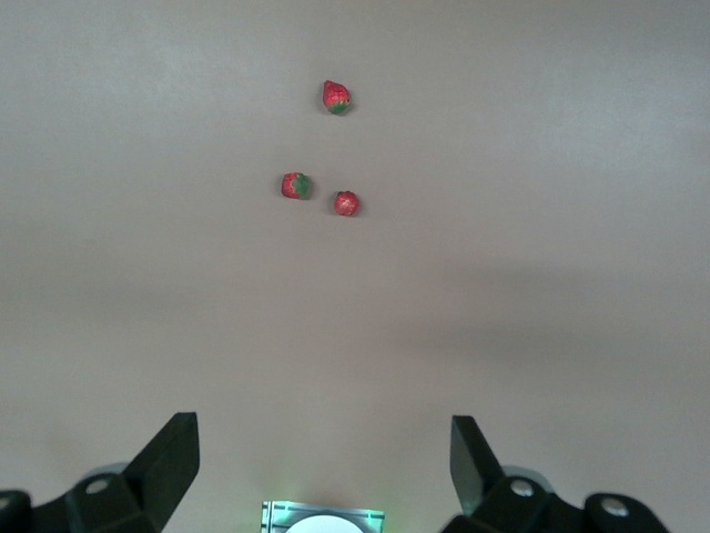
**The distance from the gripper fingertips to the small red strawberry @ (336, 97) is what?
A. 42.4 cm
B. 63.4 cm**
A.

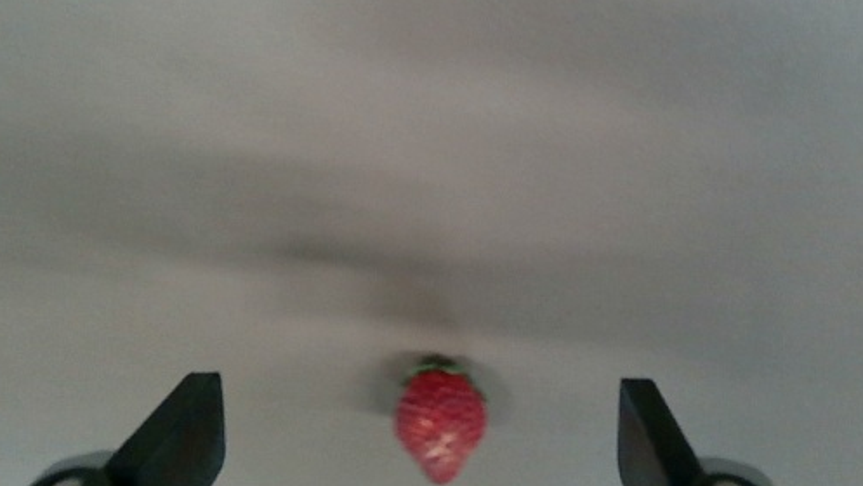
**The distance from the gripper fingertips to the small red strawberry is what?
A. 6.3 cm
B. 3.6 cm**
A.

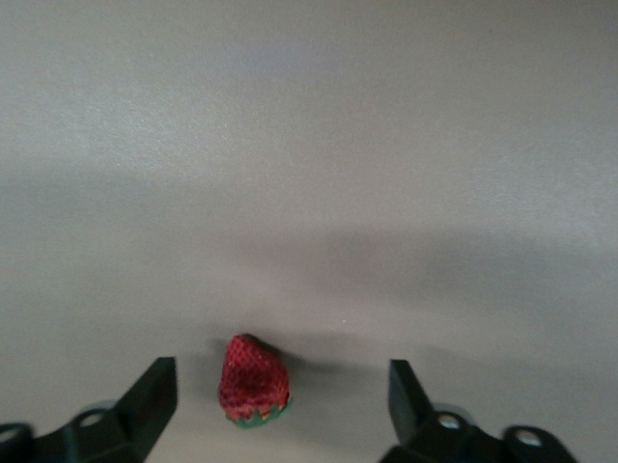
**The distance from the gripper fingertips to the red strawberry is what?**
1.6 cm.

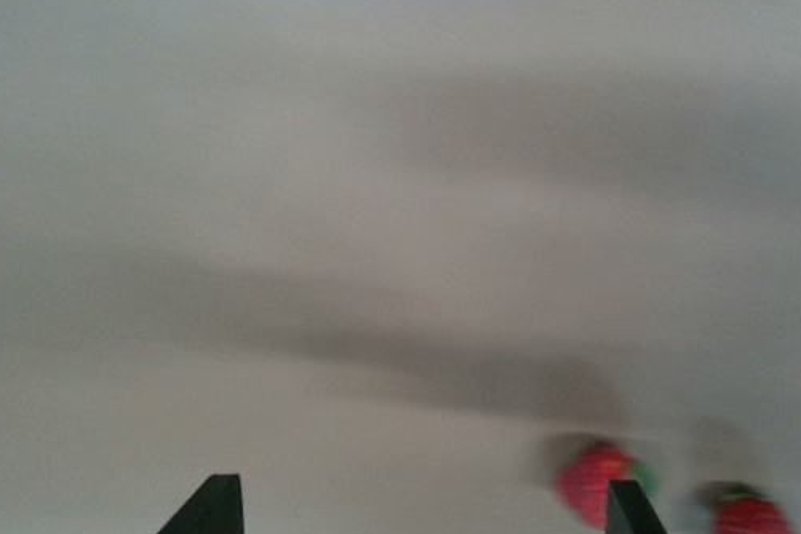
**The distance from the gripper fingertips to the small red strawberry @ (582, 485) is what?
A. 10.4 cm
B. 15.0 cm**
A.

